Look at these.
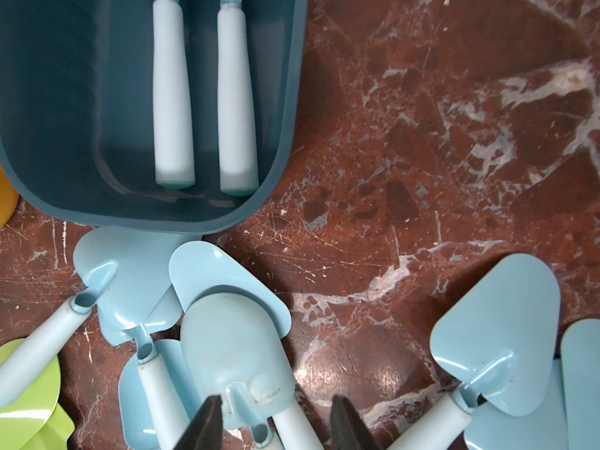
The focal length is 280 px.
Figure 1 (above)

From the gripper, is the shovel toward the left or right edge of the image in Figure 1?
right
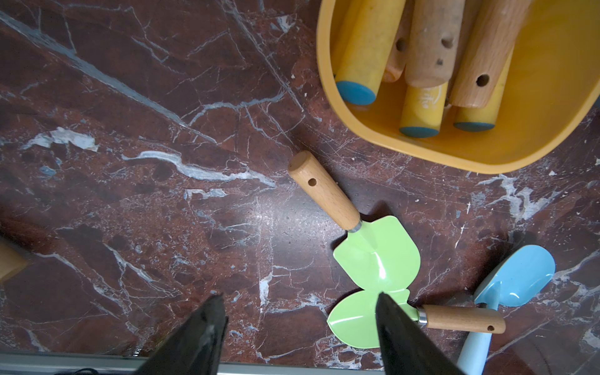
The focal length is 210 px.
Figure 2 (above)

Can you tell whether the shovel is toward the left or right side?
right
